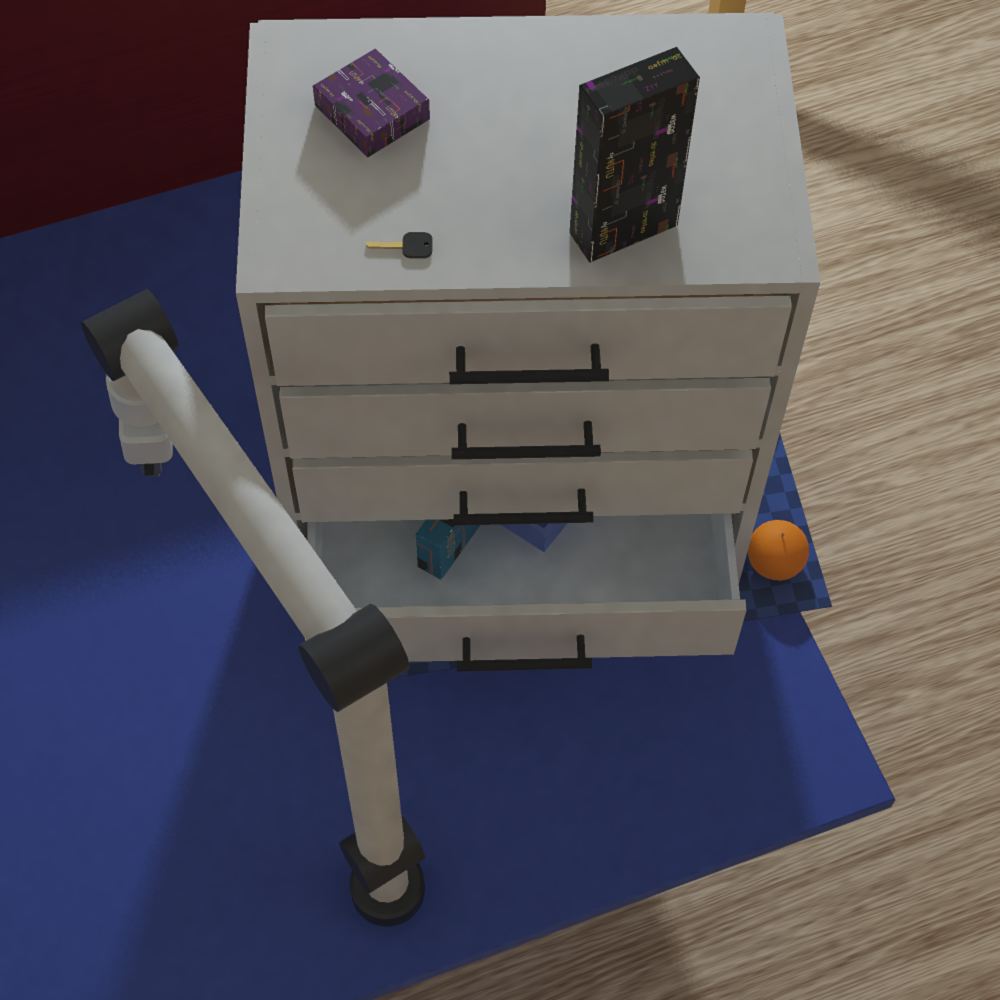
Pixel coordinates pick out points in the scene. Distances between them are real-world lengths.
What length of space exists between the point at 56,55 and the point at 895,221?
1.617 meters

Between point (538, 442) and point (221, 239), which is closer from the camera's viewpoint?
point (538, 442)

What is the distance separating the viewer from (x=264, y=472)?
215.6 centimetres

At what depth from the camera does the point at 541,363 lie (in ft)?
5.185

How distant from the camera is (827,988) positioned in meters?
2.517

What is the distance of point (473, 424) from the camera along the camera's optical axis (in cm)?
166.5

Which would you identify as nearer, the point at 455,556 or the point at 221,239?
the point at 455,556

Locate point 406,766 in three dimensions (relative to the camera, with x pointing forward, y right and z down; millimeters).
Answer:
(1975, -102, 290)

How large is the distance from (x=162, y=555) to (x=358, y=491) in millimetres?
425

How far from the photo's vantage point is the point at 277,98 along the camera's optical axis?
1602mm

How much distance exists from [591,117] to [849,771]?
89.4 cm

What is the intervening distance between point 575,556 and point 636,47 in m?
0.561

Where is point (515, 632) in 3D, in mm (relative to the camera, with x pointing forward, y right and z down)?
(1825, 16, 133)

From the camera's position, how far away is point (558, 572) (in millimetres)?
1931

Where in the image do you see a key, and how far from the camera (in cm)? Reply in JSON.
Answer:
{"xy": [409, 245], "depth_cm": 151.9}

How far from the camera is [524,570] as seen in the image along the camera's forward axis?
6.337 feet

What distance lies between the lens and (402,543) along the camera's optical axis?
1.946 m

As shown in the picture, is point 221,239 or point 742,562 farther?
point 221,239
